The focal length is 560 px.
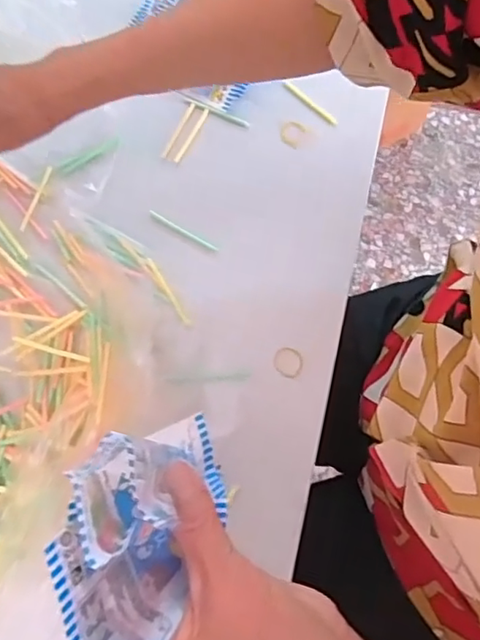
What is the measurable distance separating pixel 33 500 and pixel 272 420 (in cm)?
16.7

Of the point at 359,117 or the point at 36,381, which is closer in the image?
the point at 36,381

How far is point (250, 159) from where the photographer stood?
1.516 feet

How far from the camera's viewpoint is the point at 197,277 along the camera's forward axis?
0.431 meters

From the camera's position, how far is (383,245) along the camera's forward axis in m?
1.133

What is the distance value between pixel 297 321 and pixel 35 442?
0.201 m

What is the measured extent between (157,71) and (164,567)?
0.276m

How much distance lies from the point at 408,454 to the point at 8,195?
0.359 metres

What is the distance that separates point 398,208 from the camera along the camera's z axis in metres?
1.160

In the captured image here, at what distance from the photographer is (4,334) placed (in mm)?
422

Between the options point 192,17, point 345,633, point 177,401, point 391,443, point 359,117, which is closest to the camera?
point 345,633

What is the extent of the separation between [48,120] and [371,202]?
3.074 feet

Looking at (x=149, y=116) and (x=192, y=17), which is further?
(x=149, y=116)

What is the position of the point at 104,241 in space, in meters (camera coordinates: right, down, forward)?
(-0.108, -0.063, 0.439)

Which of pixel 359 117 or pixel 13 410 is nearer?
pixel 13 410

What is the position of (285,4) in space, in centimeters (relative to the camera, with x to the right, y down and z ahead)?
(2.7, -18.8, 31.5)

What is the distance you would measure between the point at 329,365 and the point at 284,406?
0.144ft

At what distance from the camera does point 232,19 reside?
0.320 metres

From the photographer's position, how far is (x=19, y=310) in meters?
0.421

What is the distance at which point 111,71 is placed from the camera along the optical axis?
325 mm

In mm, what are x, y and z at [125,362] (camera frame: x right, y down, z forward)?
(-82, 29, 406)

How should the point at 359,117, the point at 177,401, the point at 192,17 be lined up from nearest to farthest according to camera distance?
the point at 192,17
the point at 177,401
the point at 359,117

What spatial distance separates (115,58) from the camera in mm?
321
